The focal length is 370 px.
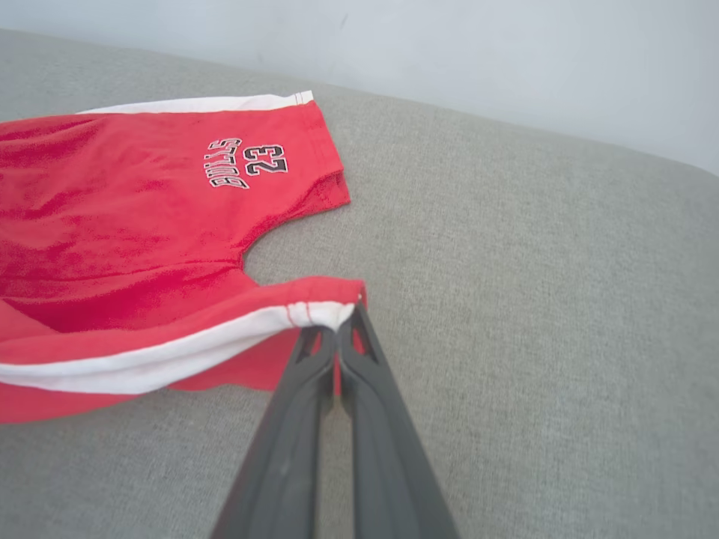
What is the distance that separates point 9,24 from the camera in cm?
57.4

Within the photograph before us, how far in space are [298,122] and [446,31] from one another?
264 millimetres

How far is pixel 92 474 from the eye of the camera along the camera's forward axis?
0.18m

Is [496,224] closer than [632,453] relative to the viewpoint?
No

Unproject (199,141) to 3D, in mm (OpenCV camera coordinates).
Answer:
(-133, -106, 309)

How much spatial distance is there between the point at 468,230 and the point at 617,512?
198 millimetres

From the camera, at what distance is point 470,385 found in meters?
0.22

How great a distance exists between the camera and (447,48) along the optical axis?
0.48 meters

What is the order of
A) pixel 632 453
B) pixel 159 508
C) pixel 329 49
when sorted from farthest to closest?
pixel 329 49, pixel 632 453, pixel 159 508

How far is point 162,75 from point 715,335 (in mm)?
521

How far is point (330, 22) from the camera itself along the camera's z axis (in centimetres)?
49.1

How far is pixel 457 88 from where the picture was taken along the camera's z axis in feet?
1.70

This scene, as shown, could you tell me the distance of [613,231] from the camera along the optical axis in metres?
0.30

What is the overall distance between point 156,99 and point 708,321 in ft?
1.60

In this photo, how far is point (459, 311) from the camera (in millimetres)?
244

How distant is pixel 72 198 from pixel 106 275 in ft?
0.24

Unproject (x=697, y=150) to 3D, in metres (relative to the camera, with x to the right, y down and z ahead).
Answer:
(0.455, -0.161, 0.499)

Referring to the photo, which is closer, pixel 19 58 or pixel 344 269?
pixel 344 269

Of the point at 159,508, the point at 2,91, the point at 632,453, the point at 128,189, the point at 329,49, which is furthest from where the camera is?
the point at 329,49

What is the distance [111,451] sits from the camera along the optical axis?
18.5 cm

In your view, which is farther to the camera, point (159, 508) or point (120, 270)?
point (120, 270)

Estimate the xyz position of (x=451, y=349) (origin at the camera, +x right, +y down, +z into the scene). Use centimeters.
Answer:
(5.8, 5.0, 23.0)

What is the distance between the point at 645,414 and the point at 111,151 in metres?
0.42
